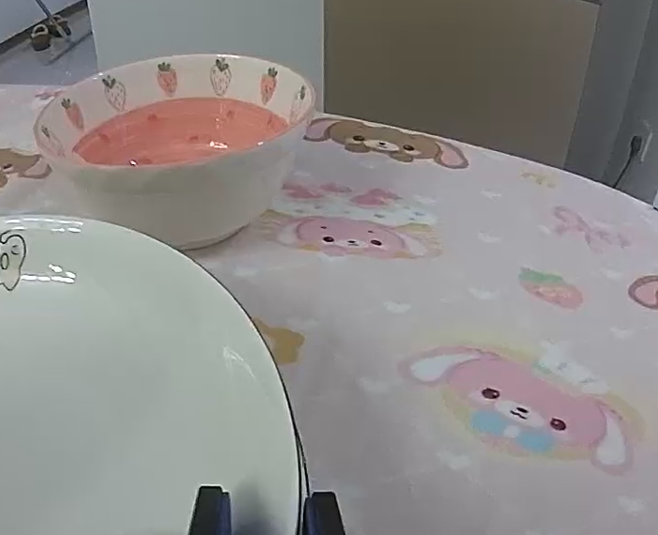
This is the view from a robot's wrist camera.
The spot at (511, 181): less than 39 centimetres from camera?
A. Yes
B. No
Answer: A.
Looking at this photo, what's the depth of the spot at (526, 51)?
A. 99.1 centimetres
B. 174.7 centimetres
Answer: A.
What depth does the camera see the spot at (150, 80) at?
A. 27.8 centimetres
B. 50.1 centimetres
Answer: A.
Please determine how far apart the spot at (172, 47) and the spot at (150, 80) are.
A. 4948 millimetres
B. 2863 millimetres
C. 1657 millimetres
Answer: C.
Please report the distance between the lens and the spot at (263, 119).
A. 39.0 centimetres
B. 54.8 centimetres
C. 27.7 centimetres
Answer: C.
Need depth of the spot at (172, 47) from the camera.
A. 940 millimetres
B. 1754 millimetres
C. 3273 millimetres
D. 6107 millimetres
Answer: B.
